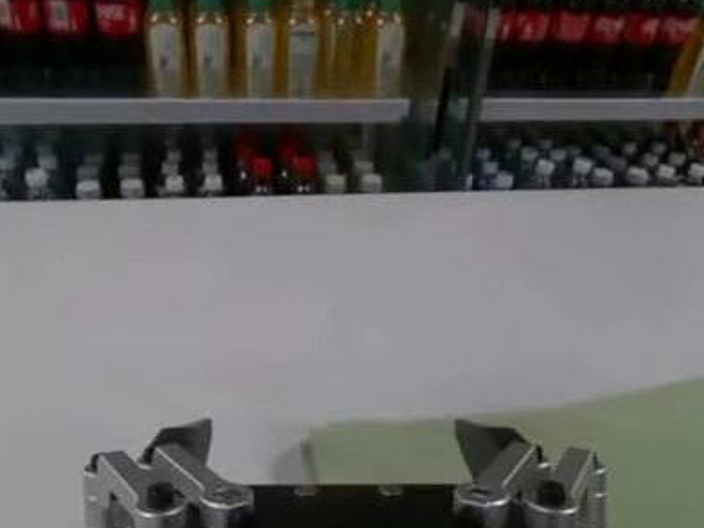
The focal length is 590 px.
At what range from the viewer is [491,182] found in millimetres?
1196

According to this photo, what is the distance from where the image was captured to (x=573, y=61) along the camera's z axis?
43.98 inches

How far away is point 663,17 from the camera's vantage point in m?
1.11

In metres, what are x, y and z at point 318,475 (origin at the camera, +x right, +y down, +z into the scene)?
(-0.015, 0.093, 0.258)

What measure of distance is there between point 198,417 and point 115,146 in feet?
3.19

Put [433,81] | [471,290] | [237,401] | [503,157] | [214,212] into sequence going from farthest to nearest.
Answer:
[503,157] → [433,81] → [214,212] → [471,290] → [237,401]

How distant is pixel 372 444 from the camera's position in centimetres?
27.6

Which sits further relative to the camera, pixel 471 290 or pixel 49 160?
pixel 49 160

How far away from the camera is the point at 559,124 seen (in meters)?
1.41

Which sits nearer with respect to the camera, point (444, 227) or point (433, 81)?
point (444, 227)

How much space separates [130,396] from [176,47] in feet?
2.46

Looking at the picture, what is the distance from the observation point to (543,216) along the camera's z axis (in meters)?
0.51

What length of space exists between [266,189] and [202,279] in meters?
0.67

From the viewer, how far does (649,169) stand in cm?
130.0

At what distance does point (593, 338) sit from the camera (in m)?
0.37

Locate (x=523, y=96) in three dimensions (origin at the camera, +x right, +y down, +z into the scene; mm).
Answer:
(303, -298, 1099)

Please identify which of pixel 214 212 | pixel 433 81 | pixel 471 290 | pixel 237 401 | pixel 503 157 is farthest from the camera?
pixel 503 157

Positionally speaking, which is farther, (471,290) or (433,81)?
(433,81)

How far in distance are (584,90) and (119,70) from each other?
0.83 m

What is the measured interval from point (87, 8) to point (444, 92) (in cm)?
55.4

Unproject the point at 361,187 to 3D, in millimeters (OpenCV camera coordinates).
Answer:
(15, -140, 1109)

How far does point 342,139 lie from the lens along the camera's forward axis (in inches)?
48.69

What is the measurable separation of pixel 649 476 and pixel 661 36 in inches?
42.33
